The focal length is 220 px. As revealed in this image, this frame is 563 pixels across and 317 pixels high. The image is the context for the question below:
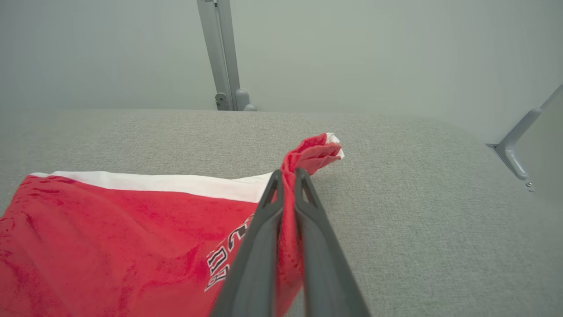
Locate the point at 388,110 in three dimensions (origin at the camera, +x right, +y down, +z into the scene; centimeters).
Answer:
(33.8, -14.9, 68.5)

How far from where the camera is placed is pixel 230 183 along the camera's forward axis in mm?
233

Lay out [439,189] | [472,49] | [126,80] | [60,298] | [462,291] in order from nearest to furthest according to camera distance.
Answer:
[60,298]
[462,291]
[439,189]
[472,49]
[126,80]

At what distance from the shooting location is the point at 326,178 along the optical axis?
0.258 metres

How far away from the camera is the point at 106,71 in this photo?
0.605 meters

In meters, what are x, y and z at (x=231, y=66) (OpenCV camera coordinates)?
(-0.139, -0.253, 0.603)

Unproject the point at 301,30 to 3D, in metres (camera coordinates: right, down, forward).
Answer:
(0.049, -0.314, 0.535)

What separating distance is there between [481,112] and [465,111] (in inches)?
2.25

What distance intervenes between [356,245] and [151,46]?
2.159 feet

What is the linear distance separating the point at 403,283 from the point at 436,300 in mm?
29

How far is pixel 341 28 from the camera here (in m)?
0.528

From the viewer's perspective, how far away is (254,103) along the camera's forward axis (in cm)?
68.8

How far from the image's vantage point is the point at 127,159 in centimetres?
26.8

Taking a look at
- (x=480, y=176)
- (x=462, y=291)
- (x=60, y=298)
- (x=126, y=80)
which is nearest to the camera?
(x=60, y=298)

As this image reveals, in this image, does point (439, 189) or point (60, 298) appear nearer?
point (60, 298)

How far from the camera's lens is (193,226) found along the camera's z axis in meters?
0.194

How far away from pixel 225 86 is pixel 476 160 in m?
0.595

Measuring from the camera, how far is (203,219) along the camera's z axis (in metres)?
0.199

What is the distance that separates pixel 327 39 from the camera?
0.546 m

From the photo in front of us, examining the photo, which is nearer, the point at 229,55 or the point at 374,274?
the point at 374,274

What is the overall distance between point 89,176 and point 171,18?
1.526 ft

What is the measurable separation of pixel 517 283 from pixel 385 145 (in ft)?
0.642

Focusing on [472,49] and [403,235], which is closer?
[403,235]
